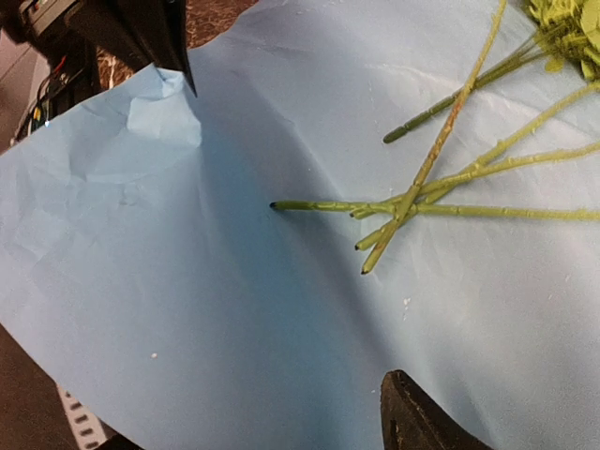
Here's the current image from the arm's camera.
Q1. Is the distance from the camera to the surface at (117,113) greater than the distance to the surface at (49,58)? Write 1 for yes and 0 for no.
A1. 0

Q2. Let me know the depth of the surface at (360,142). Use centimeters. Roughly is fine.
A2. 19

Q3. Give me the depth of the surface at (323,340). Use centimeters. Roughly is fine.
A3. 16

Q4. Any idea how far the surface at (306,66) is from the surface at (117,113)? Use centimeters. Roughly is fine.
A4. 15

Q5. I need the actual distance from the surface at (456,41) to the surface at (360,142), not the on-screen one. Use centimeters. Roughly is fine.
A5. 12

